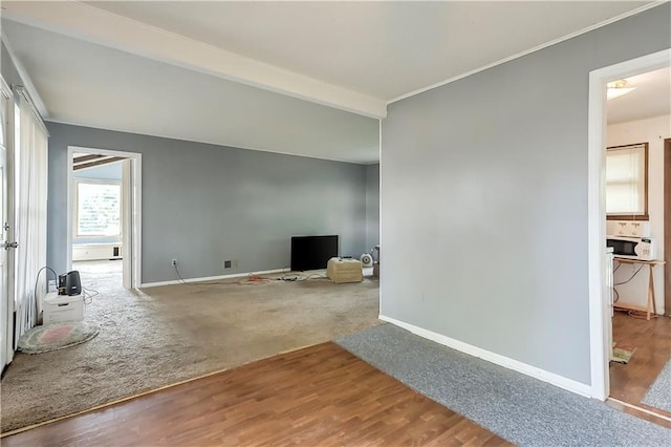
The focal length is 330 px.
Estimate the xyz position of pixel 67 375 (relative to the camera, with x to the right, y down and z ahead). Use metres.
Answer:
(-1.99, 1.12, 2.45)

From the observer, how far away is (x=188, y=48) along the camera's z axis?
93.5 inches

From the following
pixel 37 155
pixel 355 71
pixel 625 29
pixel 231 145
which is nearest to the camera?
pixel 625 29

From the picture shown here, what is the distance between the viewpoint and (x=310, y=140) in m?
5.77

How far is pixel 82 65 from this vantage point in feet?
9.53

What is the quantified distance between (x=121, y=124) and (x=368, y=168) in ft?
17.5

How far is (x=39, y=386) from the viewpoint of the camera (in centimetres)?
229

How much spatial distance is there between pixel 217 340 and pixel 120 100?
2923 millimetres

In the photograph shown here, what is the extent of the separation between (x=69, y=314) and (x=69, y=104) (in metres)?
2.47

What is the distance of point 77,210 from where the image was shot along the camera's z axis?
8914mm

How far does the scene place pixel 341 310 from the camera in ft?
13.8

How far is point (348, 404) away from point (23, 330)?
3.32 m

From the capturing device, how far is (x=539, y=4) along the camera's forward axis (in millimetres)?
1938

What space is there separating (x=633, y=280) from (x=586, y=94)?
3344mm

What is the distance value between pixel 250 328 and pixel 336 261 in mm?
2699

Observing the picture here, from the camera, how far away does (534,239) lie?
8.20 ft

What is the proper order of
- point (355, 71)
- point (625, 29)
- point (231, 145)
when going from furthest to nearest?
point (231, 145), point (355, 71), point (625, 29)

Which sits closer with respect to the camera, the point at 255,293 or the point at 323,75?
the point at 323,75

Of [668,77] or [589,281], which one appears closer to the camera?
[589,281]

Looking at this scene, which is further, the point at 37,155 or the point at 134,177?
the point at 134,177

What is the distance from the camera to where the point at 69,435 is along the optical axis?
1.80 metres

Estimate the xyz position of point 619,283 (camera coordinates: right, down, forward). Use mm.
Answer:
(3742, 795, 4359)

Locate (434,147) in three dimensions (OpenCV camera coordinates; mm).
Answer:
(959, -736, 3199)
